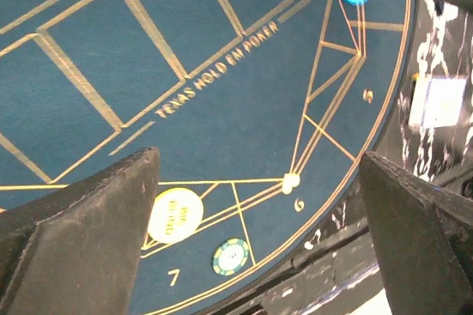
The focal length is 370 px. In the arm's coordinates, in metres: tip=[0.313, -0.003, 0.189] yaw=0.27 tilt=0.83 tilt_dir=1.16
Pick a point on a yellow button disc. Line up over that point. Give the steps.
Yellow button disc: pixel (173, 214)
Where the gripper would land: (135, 88)
Gap right in the picture ≈ 0.022 m
Gap up in the picture ≈ -0.113 m
Picture right, in the arm's axes = (cos(yaw), sin(yaw)) = (cos(0.27), sin(0.27)) = (0.964, 0.267)
Picture up, in the arm's axes = (-sin(yaw), cos(yaw)) = (-0.267, 0.964)
Move = gap right × picture right + gap up × picture up = 0.022 × (0.964, 0.267) + (-0.113) × (-0.267, 0.964) = (0.051, -0.103) m
Goal = tip + move = (0.313, -0.003) + (0.051, -0.103) = (0.364, -0.106) m
Length of the move = √(0.051² + (-0.103)²) = 0.115 m
Lined up before moving (within 0.02 m)? 0.115 ≥ 0.02, so no
